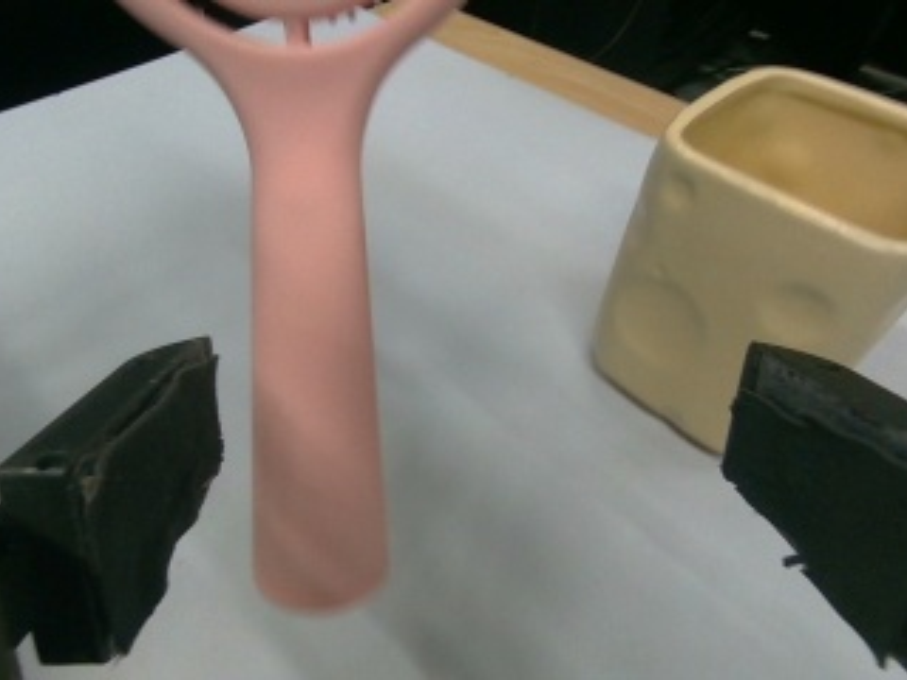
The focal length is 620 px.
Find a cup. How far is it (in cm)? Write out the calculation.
Location: (789, 256)
Edge pixels: (660, 141), (885, 331)
Apparent size = √((885 - 660)² + (331 - 141)²) = 294 px
Physical size ≈ 8.4 cm
Distance = focal length · physical size / apparent size = 620 · 8.4 / 294 = 17.7 cm
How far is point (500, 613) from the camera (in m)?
0.202
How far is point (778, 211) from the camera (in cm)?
16.8
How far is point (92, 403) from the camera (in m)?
0.072
